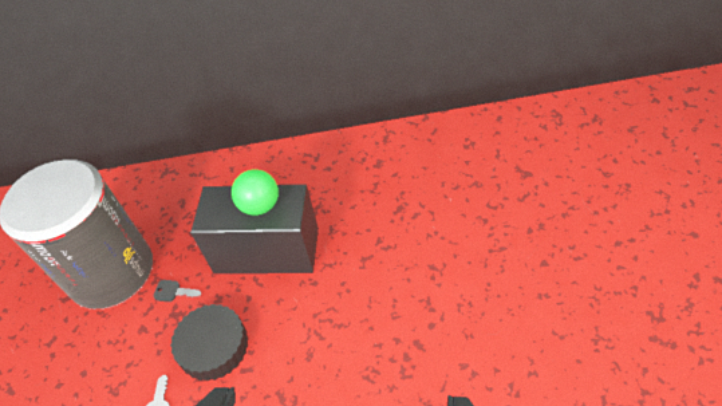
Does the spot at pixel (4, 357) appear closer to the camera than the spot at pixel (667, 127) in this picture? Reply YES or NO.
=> YES.
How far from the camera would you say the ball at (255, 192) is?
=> About 0.446 meters.
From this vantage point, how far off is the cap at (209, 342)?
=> About 0.461 meters.
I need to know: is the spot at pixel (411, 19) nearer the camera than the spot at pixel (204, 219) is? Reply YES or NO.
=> NO.
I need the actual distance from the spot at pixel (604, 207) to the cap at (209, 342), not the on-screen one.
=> About 0.346 meters.
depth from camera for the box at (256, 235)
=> About 0.467 meters.
